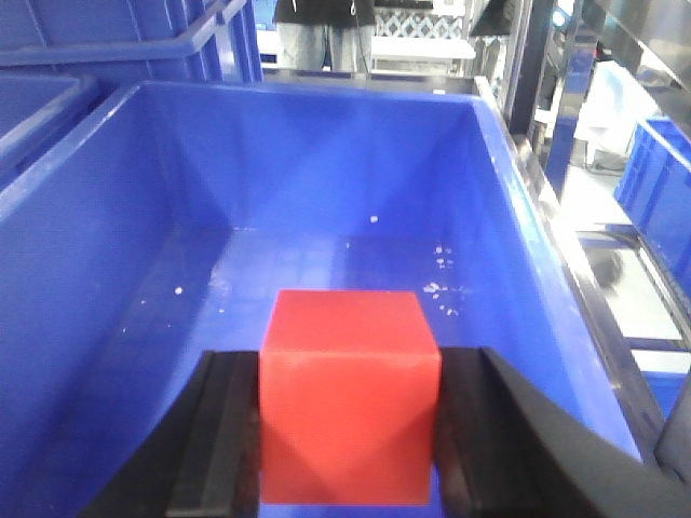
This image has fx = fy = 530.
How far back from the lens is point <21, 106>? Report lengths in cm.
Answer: 54 centimetres
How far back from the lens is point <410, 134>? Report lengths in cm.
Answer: 53 centimetres
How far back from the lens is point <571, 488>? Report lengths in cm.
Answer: 7 centimetres
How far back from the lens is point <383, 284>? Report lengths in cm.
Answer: 54 centimetres
